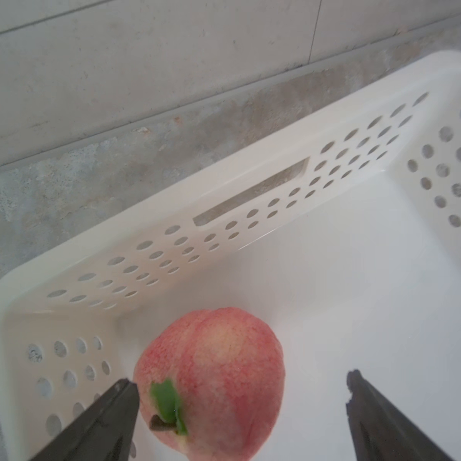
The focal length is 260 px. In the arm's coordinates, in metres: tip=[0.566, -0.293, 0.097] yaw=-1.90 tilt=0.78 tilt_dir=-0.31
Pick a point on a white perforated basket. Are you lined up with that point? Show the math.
White perforated basket: at (411, 224)
Spot straight below the gripper: (245, 383)
Gap right in the picture ≈ 0.113 m
Gap up in the picture ≈ 0.081 m
Picture right, in the arm's axes = (cos(yaw), sin(yaw)) = (cos(-1.90), sin(-1.90)) = (-0.323, -0.946)
Picture up, in the arm's axes = (-sin(yaw), cos(yaw)) = (0.946, -0.323)
Move = gap right × picture right + gap up × picture up = 0.113 × (-0.323, -0.946) + 0.081 × (0.946, -0.323) = (0.040, -0.133) m
New position = tip + move = (0.566, -0.293) + (0.040, -0.133) = (0.606, -0.426) m
Distance to move = √(0.040² + (-0.133)²) = 0.139 m
Lined up (within 0.02 m)? 0.139 ≥ 0.02, so no
